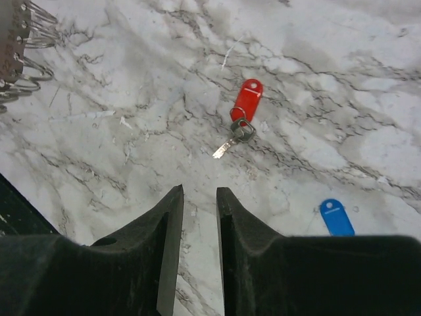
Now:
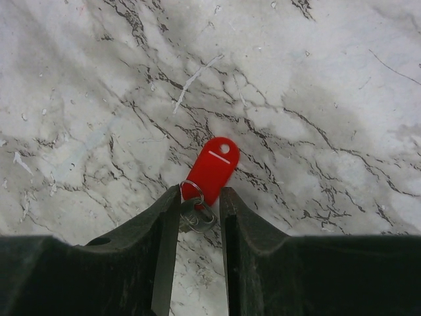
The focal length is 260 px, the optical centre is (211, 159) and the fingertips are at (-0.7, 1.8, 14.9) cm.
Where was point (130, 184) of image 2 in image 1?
[197, 120]
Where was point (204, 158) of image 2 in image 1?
[242, 94]
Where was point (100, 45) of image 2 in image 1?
[174, 41]
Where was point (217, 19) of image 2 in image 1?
[240, 16]
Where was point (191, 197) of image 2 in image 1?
[237, 118]
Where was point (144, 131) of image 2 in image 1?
[204, 85]
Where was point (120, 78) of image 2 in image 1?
[187, 57]
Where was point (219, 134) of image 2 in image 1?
[249, 78]
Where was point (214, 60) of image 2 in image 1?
[241, 37]
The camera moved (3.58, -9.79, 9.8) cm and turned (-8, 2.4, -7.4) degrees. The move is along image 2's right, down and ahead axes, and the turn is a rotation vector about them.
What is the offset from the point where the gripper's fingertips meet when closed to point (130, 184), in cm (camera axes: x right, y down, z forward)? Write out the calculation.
Match in image 1: (197, 120)
Lens distortion: small
Without the rotation = (197, 120) rotated by (8, -2.4, 7.4) degrees = (193, 79)
Shift in y = 79 - 184 = -105 px
Pixels from centre = 79 - 159 = -80 px
Depth = (focal length · move down - pixels from centre · move ahead) / shift = (260 · (-9.79) - (-80) · 9.8) / (-105) = (-2545.4 - (-784)) / (-105) = -1761.4 / (-105) = 16.8 cm
Right of the camera = (x - centre x) · depth / focal length = (130 - 211) · 16.8 / 260 = -5.2 cm
Down from the camera = (y - centre y) · depth / focal length = (184 - 159) · 16.8 / 260 = 1.6 cm
From the fingertips = (right, down, depth) - fingertips = (-5.2, 1.6, 16.8) - (-0.7, 1.8, 14.9) = (-4.5, -0.2, 1.9) cm
If I closed now, would that point be between the fingertips? maybe
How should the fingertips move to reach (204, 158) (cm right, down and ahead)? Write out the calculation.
Match in image 1: (242, 94)
Lens distortion: small
Without the rotation = (242, 94) rotated by (8, -2.4, 7.4) degrees = (243, 58)
Shift in y = 58 - 158 = -100 px
Pixels from centre = 58 - 159 = -101 px
Depth = (focal length · move down - pixels from centre · move ahead) / shift = (260 · (-9.79) - (-101) · 9.8) / (-100) = (-2545.4 - (-989.8)) / (-100) = -1555.6 / (-100) = 15.6 cm
Right of the camera = (x - centre x) · depth / focal length = (204 - 211) · 15.6 / 260 = -0.4 cm
Down from the camera = (y - centre y) · depth / focal length = (158 - 159) · 15.6 / 260 = -0.1 cm
From the fingertips = (right, down, depth) - fingertips = (-0.4, -0.1, 15.6) - (-0.7, 1.8, 14.9) = (0.3, -1.9, 0.7) cm
If I closed now, would that point be between the fingertips? no
